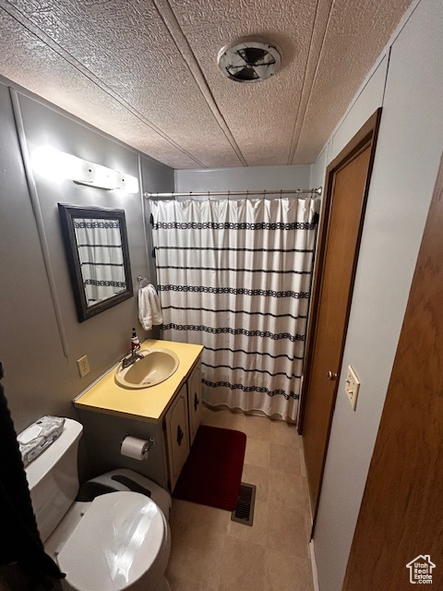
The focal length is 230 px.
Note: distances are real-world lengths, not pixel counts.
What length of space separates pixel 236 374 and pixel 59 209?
1.88 meters

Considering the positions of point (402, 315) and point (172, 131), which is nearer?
point (402, 315)

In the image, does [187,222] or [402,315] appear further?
[187,222]

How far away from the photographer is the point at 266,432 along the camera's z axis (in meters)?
2.17

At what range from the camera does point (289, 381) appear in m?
2.10

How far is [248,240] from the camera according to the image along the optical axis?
6.22 ft

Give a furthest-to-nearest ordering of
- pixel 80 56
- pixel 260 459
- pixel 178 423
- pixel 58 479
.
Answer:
1. pixel 260 459
2. pixel 178 423
3. pixel 58 479
4. pixel 80 56

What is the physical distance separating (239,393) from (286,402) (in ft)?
1.48

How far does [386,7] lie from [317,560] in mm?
2300

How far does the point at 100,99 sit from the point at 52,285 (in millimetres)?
904

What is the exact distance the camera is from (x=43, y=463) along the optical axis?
1.01m

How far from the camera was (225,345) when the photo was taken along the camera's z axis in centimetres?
221

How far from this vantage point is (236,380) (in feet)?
7.47

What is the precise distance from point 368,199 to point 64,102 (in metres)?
1.43

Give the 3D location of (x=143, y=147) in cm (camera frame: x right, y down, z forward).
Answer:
(-57, -108, 171)

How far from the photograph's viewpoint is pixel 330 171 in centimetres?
139

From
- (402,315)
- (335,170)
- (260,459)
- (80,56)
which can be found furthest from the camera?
(260,459)

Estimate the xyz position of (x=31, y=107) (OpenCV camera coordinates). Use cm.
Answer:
(-85, -84, 104)

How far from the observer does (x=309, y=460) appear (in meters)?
1.76

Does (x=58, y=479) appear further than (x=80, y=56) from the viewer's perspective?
Yes

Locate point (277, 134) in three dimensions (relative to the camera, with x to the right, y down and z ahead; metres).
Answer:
(0.34, -0.98, 1.42)

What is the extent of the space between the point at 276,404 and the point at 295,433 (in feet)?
1.00

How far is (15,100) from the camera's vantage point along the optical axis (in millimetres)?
965
